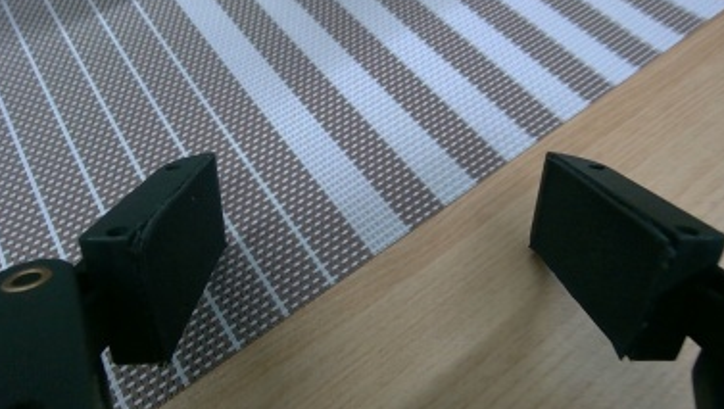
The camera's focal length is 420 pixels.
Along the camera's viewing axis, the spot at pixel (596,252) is 77mm out.
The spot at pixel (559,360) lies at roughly 93mm from the camera.
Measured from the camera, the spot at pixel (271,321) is 96mm away.
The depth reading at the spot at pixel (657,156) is 116mm.
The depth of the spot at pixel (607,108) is 123mm.
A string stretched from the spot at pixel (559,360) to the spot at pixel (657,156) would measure 65mm.
